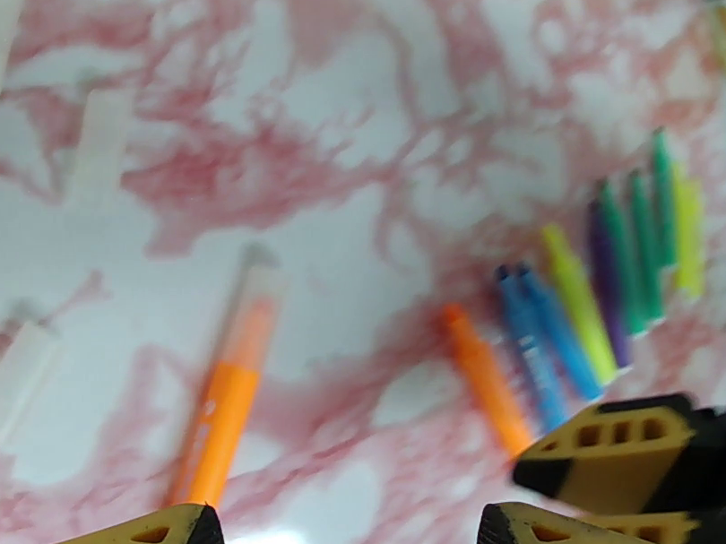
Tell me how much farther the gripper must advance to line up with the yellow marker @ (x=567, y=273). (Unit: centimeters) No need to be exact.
22

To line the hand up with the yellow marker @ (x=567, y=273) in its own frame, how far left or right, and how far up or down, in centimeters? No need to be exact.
14 to the right, then 9 down

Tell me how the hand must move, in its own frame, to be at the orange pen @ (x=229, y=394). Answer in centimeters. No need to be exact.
3 to the left, then 6 down, then 9 forward

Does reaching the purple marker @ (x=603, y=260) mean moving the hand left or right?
right

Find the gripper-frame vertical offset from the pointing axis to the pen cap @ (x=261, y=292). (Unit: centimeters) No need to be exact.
3 down

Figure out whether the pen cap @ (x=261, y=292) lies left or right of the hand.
left

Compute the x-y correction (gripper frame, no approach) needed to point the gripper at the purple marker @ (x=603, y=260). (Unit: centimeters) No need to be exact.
18 to the right, then 10 down

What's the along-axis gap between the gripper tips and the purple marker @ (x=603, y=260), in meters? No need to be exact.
0.25

